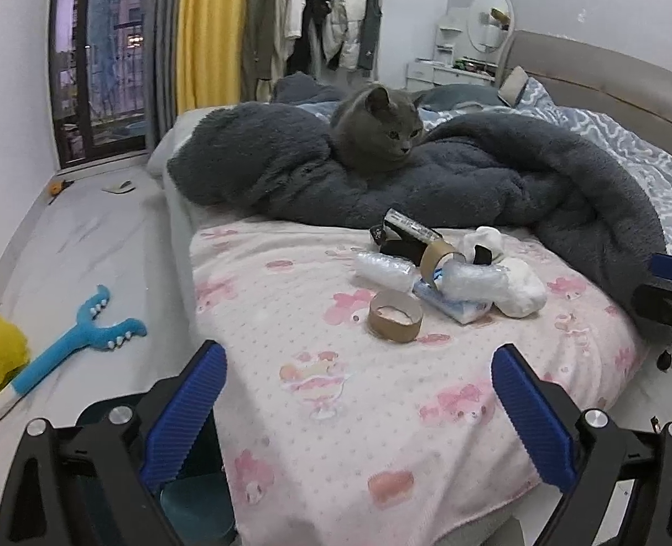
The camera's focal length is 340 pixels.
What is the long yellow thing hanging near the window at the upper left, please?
A yellow curtain

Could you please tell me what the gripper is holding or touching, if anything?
The gripper isn't holding anything; its jaws are open and empty.

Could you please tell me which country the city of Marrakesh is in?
Marrakesh is in Morocco.

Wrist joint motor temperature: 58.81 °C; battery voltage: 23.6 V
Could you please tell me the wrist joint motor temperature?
The wrist joint motor temperature is 58.81 °C.

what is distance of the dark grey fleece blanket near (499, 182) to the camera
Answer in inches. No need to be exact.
19in

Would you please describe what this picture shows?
A bedroom is seen past an open gripper with blue pads, with a grey cat resting on a bed among dark blankets and a small pile of tape and packaging on a pink patterned cover.

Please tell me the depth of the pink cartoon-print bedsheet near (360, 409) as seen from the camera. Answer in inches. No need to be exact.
9in

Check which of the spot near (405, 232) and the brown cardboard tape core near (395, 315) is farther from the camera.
The spot near (405, 232)

